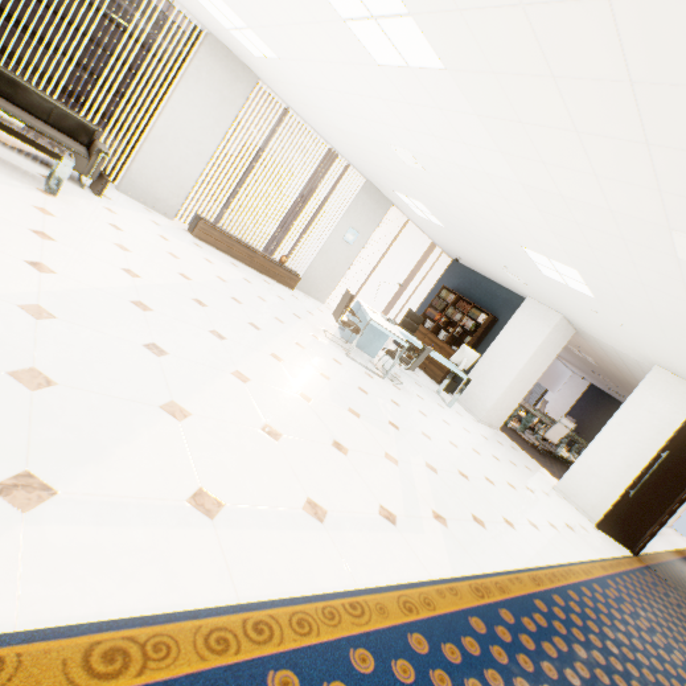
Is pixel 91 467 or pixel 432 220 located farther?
pixel 432 220

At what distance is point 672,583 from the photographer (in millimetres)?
7009

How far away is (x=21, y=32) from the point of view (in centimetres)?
4589

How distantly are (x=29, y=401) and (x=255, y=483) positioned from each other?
1.19 meters

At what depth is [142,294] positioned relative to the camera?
4.04m

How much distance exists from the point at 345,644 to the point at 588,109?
324cm

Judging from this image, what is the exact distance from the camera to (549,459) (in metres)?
11.2

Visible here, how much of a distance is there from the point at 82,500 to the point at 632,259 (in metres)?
4.81

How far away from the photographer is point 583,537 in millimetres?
6124

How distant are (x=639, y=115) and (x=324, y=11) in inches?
111

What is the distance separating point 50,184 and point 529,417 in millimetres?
12425

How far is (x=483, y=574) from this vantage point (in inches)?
127

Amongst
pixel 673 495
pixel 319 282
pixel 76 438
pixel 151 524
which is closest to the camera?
pixel 151 524

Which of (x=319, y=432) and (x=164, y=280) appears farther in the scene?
(x=164, y=280)

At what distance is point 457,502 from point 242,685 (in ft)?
10.4

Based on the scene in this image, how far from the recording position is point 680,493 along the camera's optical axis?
22.8 ft

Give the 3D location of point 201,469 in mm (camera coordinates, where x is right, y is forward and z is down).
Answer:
(-758, 2366, 686)

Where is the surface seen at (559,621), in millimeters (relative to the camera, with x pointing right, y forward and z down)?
(1726, 3290, 2208)

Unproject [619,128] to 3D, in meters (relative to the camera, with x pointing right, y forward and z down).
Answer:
(1.72, 2.50, -1.33)

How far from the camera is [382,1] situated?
2968mm

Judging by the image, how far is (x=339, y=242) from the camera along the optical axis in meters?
10.0

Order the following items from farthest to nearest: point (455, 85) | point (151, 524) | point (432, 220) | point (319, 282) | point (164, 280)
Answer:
point (319, 282) > point (432, 220) > point (164, 280) > point (455, 85) > point (151, 524)

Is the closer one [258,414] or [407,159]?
[258,414]
